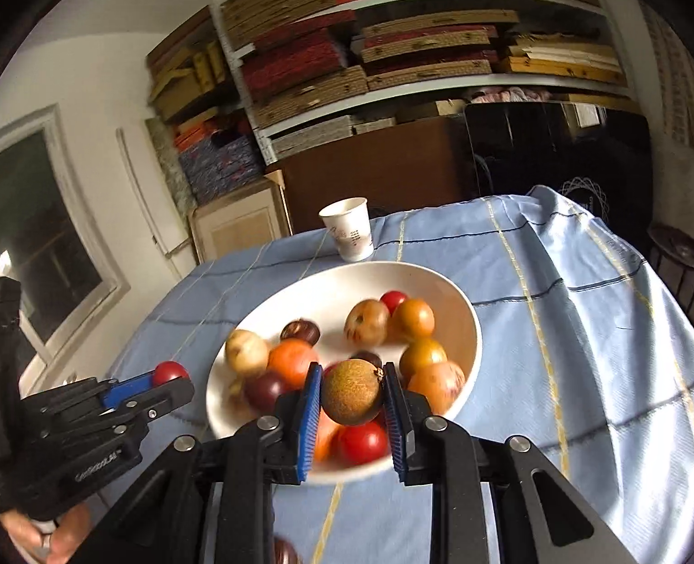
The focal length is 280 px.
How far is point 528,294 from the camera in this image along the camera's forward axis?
256 millimetres

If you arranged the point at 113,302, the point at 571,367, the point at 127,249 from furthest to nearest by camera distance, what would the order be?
the point at 127,249
the point at 113,302
the point at 571,367

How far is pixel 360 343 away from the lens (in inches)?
9.52

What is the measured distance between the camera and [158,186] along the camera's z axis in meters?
1.27

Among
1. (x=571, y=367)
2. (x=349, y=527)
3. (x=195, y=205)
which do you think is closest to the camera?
(x=349, y=527)

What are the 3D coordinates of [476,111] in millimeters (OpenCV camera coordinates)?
(481, -660, 836)

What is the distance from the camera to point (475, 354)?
0.18 metres

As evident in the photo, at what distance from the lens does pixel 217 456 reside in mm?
60

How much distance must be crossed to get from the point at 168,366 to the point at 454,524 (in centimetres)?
18.6

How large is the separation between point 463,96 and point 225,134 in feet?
4.27

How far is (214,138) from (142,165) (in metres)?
0.45

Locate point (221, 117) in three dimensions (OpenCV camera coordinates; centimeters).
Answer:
(-77.4, -102.9, 138.8)

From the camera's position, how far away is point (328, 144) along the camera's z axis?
1.15 m

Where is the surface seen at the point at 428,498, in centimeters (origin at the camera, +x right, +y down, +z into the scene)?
(5.2, 13.8, 13.5)

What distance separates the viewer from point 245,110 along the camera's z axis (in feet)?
3.64

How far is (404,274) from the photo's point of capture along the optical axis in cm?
30.7

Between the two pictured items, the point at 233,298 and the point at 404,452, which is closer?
the point at 404,452

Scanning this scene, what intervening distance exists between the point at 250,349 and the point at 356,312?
0.337 feet

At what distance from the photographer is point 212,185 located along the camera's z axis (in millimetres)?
1453

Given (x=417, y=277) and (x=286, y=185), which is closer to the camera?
(x=417, y=277)

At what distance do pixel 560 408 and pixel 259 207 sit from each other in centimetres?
137.5

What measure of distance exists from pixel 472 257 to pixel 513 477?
33.4cm
